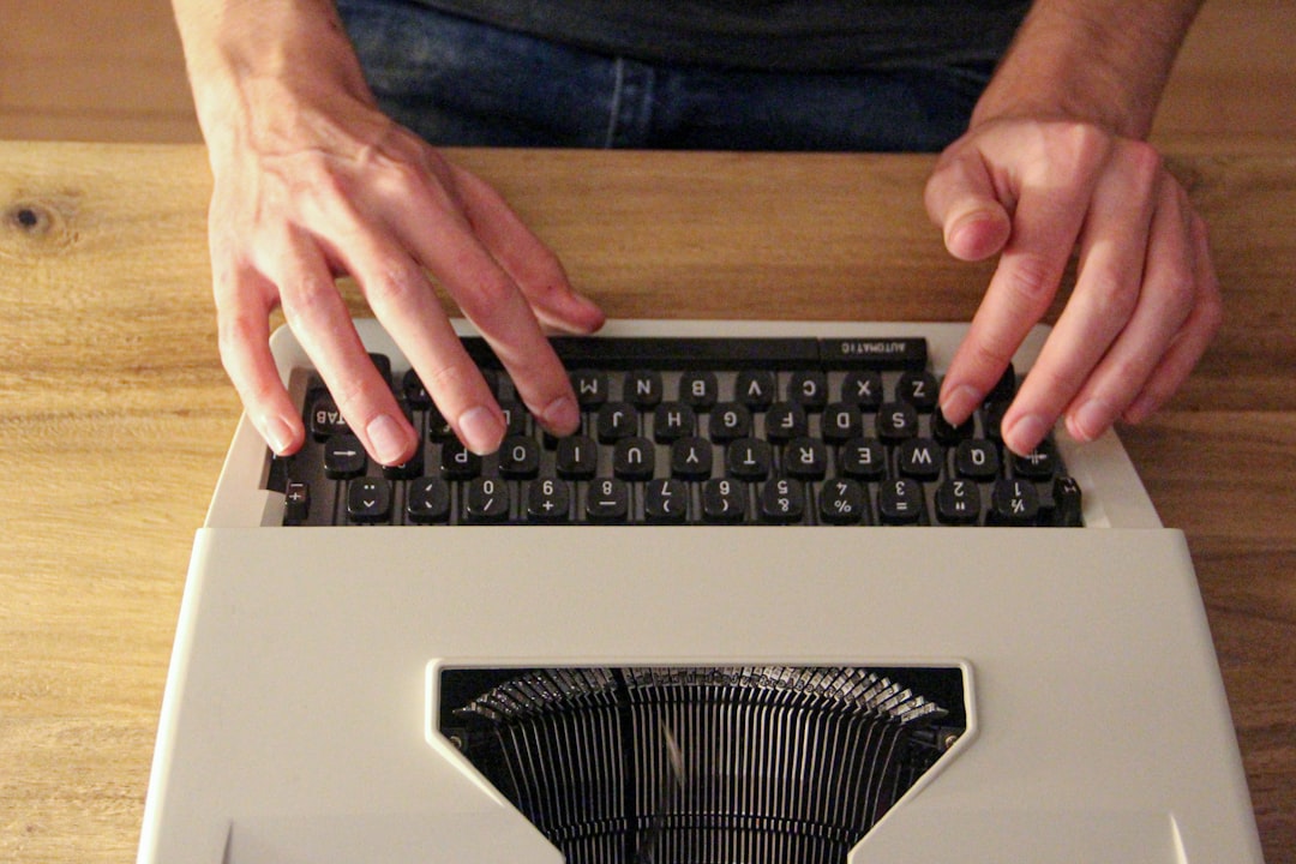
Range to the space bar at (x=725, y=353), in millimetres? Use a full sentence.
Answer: Relative to the camera, the space bar at (x=725, y=353) sits at a depth of 606 mm.
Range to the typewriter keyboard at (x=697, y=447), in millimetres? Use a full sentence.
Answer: Relative to the camera, the typewriter keyboard at (x=697, y=447) sits at a depth of 574 mm.
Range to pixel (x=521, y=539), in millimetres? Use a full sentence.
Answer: Relative to the camera, pixel (x=521, y=539) sits at a depth of 540 mm.
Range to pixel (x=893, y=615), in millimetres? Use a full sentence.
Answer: Relative to the camera, pixel (x=893, y=615) sits at a depth of 535 mm.
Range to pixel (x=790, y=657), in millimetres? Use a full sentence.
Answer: Relative to the camera, pixel (x=790, y=657) sits at a depth of 527 mm.
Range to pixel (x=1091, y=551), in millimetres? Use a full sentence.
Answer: Relative to the camera, pixel (x=1091, y=551) sits at a depth of 548 mm.
